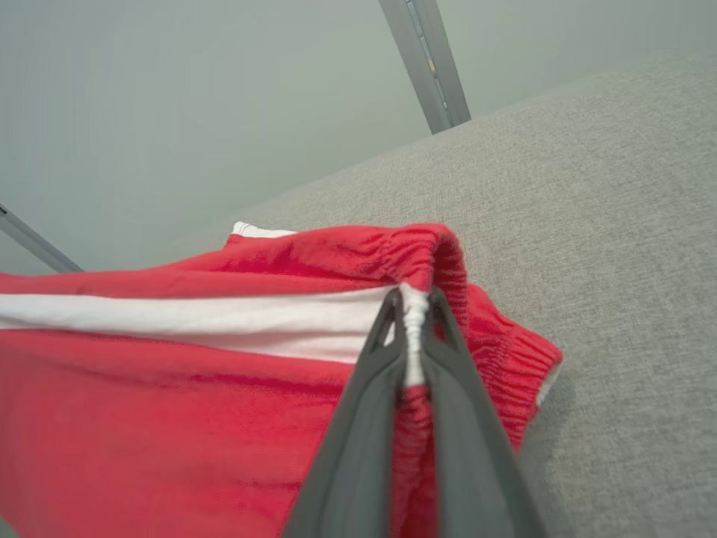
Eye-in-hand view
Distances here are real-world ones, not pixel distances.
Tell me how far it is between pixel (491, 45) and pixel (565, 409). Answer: 592 millimetres
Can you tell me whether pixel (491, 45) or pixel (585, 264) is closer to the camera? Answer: pixel (585, 264)
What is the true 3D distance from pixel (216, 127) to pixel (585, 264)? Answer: 698 millimetres
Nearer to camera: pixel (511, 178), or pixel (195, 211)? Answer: pixel (511, 178)
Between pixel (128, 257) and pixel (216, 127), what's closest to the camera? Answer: pixel (216, 127)
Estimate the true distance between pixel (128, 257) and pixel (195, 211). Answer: 252 millimetres
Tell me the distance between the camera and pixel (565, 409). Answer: 125 millimetres
